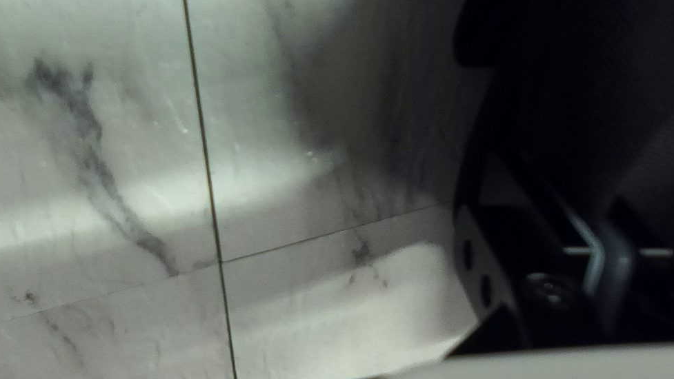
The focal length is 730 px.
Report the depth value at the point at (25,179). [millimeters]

152 mm

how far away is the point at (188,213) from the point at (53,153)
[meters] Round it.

0.04 m

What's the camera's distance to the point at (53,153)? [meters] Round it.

0.15 m

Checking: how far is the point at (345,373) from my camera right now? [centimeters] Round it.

24 cm

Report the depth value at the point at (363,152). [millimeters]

187 mm

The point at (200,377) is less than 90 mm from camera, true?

Nope

